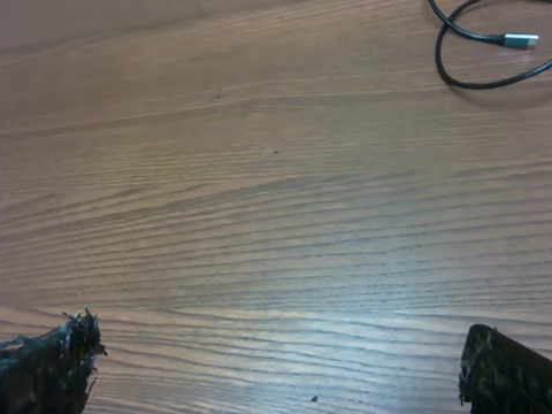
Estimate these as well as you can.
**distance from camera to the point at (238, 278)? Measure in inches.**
12.3 in

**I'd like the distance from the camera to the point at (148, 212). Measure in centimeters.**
36.4 cm

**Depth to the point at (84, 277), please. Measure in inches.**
13.6 in

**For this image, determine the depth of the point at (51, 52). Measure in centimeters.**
52.7 cm

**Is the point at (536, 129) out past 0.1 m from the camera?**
Yep

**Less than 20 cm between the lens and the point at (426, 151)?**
Nope

